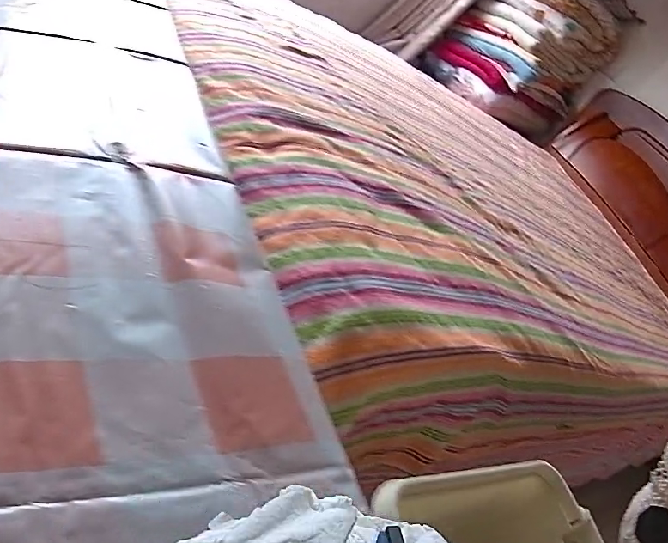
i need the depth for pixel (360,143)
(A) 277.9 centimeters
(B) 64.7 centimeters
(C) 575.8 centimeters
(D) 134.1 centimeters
(B)
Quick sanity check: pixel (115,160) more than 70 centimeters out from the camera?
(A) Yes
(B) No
(B)
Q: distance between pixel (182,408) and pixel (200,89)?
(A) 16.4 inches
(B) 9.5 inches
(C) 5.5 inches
(A)
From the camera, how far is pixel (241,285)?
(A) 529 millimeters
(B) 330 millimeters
(B)
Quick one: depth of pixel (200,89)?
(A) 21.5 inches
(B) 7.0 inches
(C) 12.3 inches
(A)
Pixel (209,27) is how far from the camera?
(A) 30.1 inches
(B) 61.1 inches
(A)
